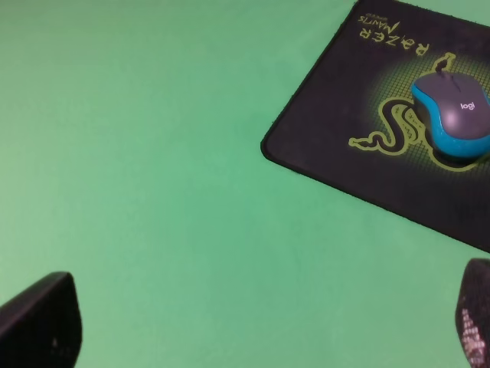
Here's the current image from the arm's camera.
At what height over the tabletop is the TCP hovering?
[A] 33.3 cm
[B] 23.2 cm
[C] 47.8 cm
[B] 23.2 cm

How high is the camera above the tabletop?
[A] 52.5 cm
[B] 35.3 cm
[B] 35.3 cm

